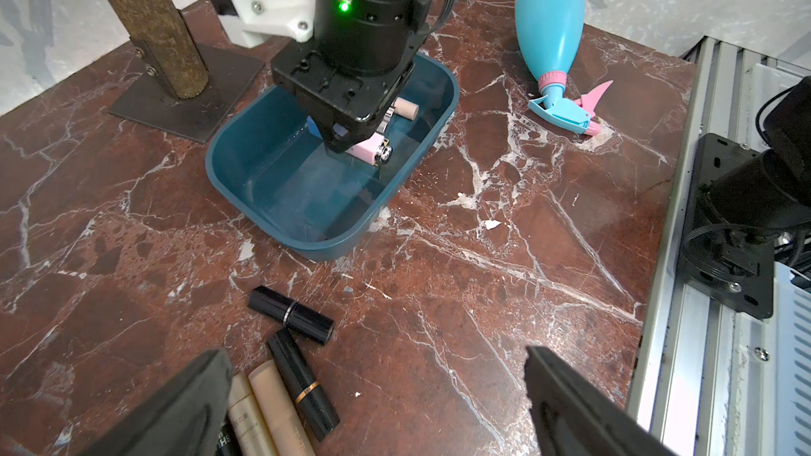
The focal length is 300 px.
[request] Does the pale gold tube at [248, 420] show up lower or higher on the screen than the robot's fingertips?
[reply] lower
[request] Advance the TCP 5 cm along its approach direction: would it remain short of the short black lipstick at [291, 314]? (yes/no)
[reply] yes
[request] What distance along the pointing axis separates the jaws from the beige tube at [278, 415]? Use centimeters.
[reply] 6.6
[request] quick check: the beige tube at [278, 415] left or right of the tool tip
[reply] left
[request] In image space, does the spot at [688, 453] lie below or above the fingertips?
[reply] below
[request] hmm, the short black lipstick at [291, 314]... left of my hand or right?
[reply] left
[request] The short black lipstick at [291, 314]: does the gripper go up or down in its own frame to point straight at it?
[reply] down
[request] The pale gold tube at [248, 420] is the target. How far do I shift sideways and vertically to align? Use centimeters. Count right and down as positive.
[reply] (-9.1, 14.9)
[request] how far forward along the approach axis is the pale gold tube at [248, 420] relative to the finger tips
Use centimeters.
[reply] 6.4
